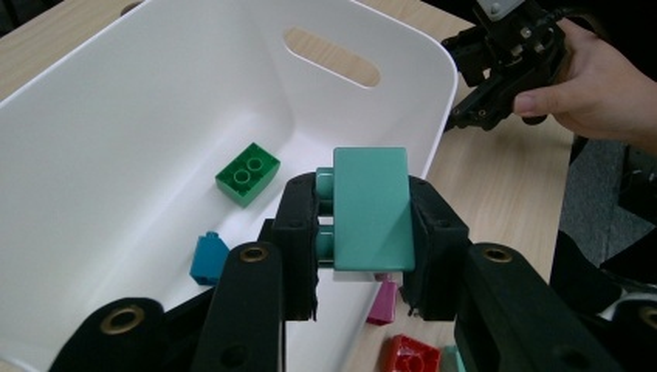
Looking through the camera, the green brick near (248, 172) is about 28.5 cm away.
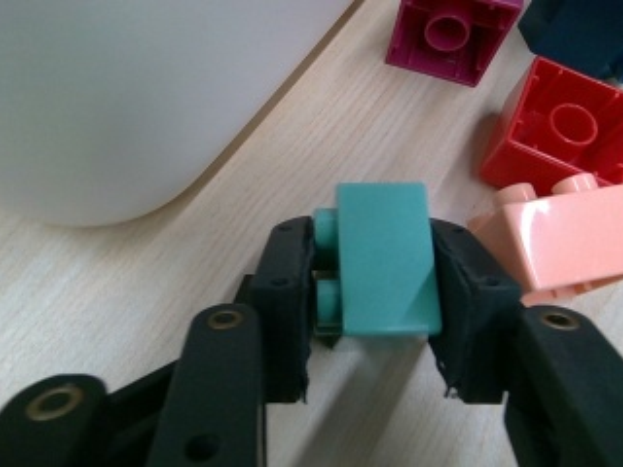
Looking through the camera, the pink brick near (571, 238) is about 8.4 cm away.
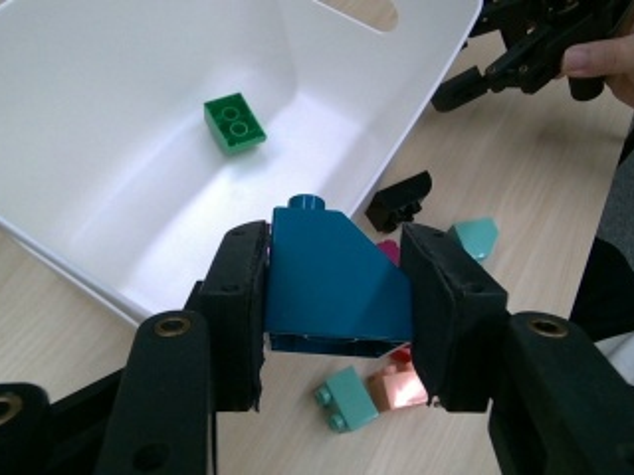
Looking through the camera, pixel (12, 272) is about 27.9 cm away.
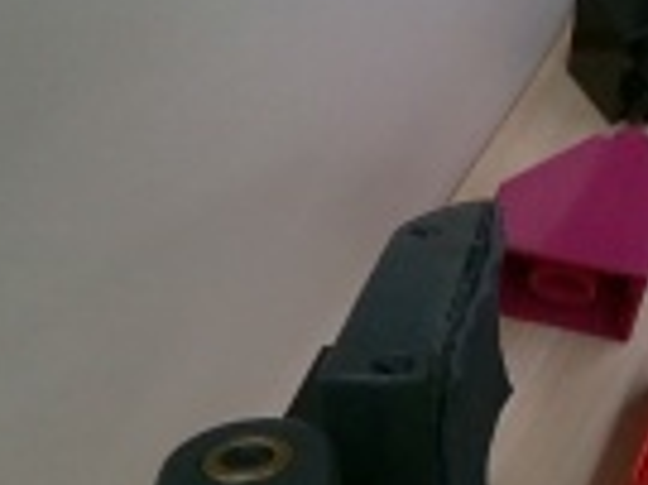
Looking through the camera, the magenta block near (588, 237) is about 18.8 cm away.
